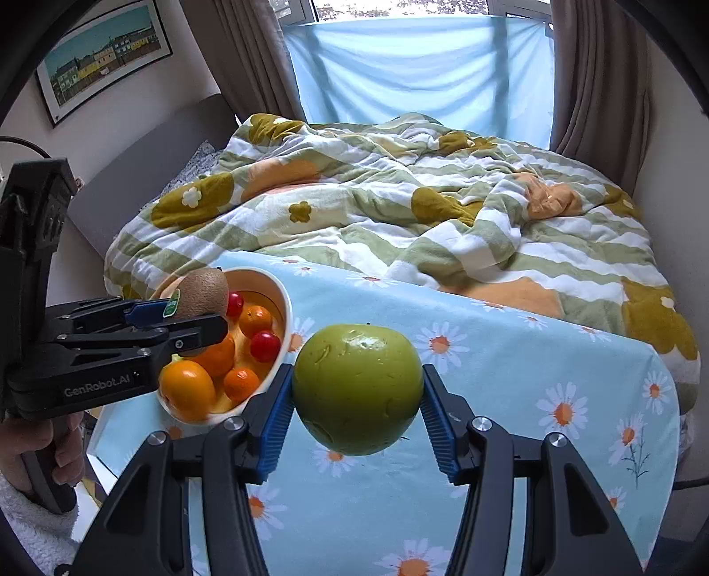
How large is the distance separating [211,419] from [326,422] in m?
0.185

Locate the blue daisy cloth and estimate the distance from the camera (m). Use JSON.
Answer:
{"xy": [510, 368], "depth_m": 0.226}

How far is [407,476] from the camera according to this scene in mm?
191

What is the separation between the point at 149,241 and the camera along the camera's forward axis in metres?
0.734

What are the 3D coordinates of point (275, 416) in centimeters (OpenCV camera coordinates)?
(-2.7, 3.9, 8.5)

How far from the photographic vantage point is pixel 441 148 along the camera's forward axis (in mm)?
843

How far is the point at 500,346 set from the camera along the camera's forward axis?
24.1 cm

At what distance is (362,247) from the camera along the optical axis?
0.582 m

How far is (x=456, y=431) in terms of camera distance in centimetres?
7.4

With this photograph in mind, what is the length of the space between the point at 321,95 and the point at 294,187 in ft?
2.996

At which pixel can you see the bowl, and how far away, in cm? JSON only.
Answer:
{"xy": [284, 301], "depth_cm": 27.8}

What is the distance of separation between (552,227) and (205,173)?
123.9 centimetres

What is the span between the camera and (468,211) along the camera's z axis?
616 millimetres

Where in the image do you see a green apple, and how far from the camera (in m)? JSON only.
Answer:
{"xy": [358, 388], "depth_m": 0.089}

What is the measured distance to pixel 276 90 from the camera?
3.470 feet

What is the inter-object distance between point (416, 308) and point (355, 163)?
688 millimetres

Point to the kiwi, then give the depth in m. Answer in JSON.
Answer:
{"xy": [202, 290], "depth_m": 0.155}

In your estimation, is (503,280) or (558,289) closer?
(558,289)

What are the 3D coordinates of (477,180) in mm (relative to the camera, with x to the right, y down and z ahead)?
(367, -368, 701)

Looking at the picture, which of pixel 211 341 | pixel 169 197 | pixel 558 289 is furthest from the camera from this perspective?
pixel 169 197
